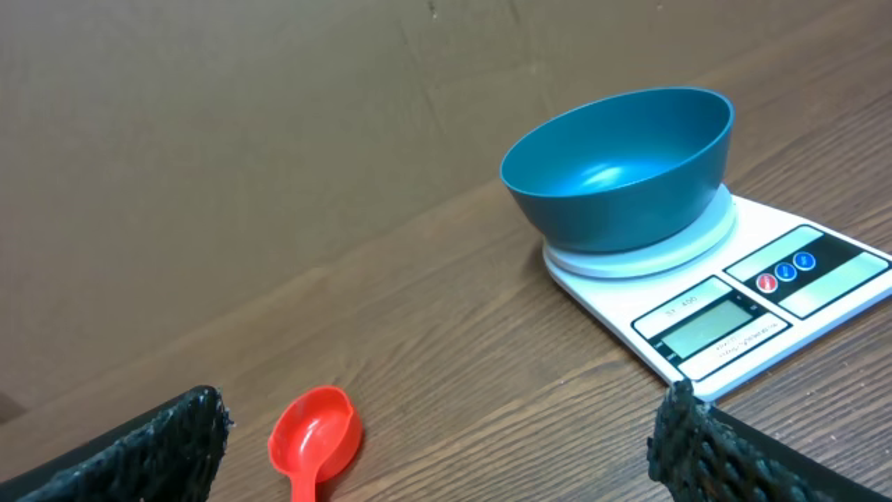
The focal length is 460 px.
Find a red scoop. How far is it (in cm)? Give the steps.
Pixel: (314, 432)
Opposite edges: (283, 474), (351, 400)
Size in the image = sqrt((351 - 283)**2 + (474 - 400)**2) = 100 px
True size ~ 6.6 cm
Depth = focal length * true size / size in the image = 460 * 6.6 / 100 = 30.4 cm
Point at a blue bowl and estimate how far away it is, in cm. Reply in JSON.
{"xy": [622, 165], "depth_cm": 40.5}
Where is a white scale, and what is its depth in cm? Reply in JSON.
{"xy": [725, 320], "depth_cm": 26.7}
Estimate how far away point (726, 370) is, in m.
0.24
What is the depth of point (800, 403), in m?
0.23
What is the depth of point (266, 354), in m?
0.47
